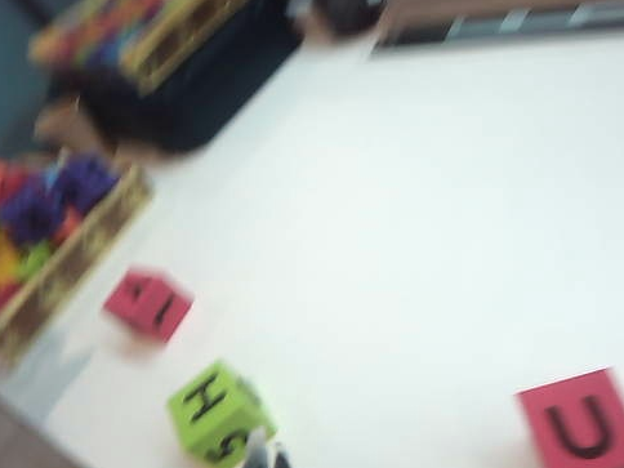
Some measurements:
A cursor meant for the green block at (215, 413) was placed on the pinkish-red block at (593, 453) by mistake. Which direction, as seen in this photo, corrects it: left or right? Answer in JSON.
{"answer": "left"}

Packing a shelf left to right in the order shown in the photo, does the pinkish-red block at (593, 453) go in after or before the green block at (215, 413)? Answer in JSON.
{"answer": "after"}

